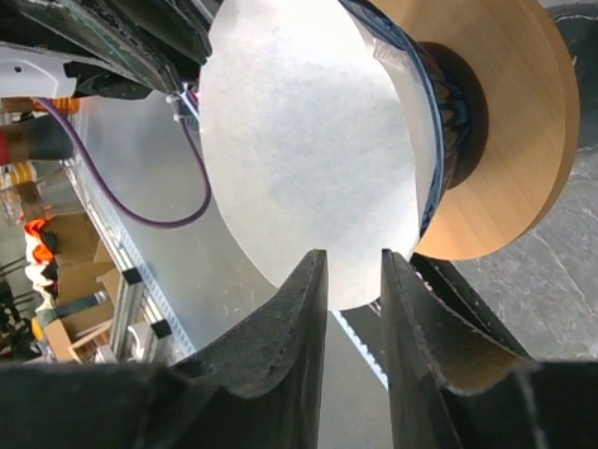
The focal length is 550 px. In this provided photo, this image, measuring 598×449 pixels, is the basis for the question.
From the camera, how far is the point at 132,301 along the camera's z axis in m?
0.974

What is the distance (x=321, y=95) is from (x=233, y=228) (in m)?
0.061

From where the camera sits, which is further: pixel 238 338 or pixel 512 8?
pixel 512 8

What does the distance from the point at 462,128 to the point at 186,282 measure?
26.19 inches

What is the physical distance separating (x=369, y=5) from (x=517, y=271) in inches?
10.46

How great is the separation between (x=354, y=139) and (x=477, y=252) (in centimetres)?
6.7

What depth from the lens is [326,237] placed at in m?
0.199

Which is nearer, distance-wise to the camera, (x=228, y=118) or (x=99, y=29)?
(x=99, y=29)

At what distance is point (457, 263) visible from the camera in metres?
0.408

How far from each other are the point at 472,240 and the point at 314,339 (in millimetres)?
133

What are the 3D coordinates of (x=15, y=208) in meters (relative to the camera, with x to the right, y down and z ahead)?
(-0.493, -0.030, 1.015)

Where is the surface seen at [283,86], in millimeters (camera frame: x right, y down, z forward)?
(-5, -50, 199)

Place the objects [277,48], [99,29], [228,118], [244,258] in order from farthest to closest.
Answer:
[244,258], [228,118], [277,48], [99,29]

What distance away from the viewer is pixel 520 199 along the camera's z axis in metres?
0.191

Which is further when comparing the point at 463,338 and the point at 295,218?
the point at 295,218

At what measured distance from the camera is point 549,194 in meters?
0.181

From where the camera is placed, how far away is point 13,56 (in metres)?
0.476

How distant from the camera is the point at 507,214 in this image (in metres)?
0.197

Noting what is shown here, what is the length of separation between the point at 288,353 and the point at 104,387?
4.9 cm

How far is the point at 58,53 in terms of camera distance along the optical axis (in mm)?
185

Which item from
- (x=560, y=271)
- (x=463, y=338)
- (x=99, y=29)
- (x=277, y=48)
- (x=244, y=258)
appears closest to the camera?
(x=463, y=338)

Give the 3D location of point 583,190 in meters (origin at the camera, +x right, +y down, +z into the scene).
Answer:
(0.172, -0.020, 0.312)

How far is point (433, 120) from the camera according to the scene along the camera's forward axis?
14.8 cm
